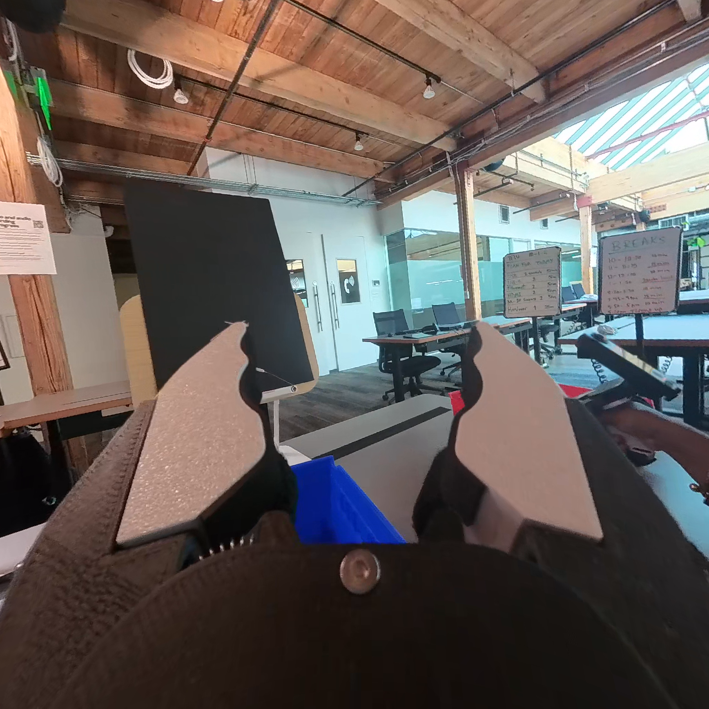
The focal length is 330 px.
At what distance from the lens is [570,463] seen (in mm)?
69

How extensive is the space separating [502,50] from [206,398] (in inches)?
173.86

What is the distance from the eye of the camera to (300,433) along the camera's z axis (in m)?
2.979

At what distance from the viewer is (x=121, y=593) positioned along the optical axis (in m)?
0.053

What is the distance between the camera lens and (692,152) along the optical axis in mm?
4451

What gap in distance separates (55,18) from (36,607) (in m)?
3.203

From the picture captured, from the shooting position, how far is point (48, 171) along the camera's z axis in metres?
3.074

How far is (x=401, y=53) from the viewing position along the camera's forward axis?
3087 millimetres

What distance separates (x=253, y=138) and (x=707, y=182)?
248.78 inches

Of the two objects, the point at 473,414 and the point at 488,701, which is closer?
the point at 488,701

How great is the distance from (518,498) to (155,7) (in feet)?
12.633

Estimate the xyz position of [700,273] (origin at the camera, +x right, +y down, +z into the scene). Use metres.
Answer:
(4.708, -1.120, 4.318)

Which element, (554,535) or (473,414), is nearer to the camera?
(554,535)

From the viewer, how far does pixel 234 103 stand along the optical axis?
3.608 meters

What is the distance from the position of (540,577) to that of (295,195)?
5.516 metres

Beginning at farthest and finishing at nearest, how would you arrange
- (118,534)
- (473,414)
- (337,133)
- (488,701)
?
1. (337,133)
2. (473,414)
3. (118,534)
4. (488,701)

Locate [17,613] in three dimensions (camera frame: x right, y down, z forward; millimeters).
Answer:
(-50, 38, 51)

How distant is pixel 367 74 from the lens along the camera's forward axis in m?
3.336

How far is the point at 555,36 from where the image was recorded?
3.021m

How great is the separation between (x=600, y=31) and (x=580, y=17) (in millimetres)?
369

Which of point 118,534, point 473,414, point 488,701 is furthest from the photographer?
point 473,414

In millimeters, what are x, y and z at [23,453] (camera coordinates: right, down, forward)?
(-1617, 476, 1668)
